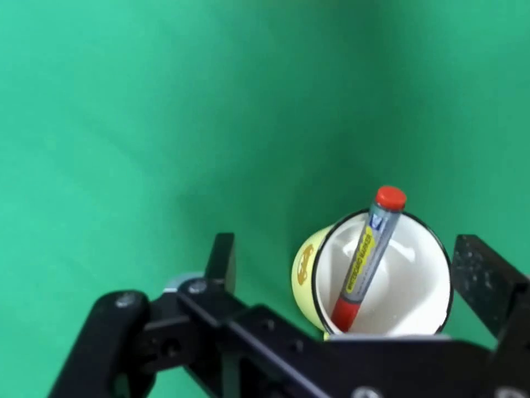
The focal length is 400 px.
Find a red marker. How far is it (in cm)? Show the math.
Pixel: (366, 257)
Edges: (355, 252), (379, 263)
Size in pixels = sqrt((379 - 355)**2 + (263 - 252)**2) = 26 px
Real size ~ 1.7 cm
Depth = focal length * real size / size in pixels = 400 * 1.7 / 26 = 26.2 cm
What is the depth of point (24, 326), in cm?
29.1
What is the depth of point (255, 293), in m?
0.324
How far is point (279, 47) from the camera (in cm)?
36.0
